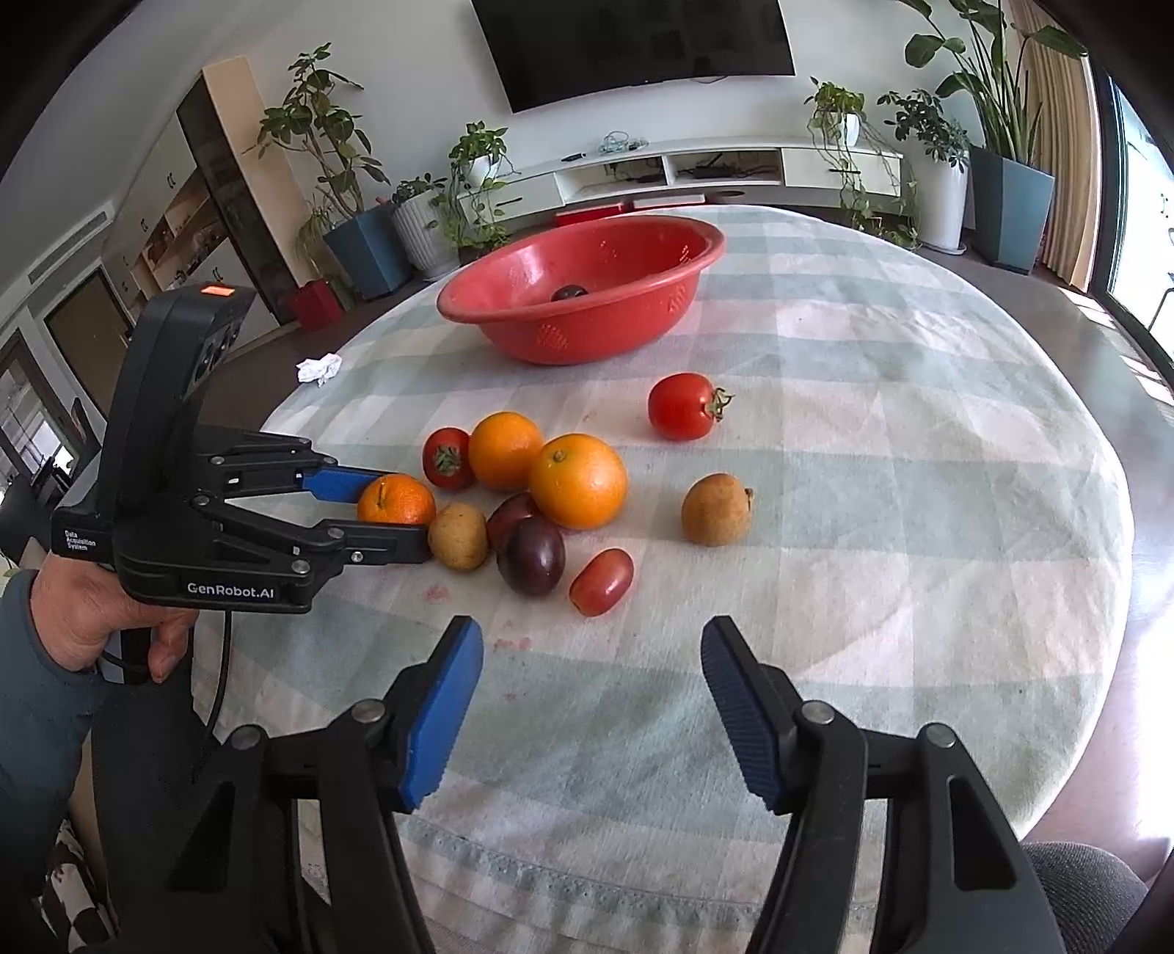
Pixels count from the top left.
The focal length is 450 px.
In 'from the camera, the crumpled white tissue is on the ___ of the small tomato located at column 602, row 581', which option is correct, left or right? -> left
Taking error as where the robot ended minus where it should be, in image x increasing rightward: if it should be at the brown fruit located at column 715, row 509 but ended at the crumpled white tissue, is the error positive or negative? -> negative
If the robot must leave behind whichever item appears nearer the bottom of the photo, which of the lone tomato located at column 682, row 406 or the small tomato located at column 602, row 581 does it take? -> the lone tomato
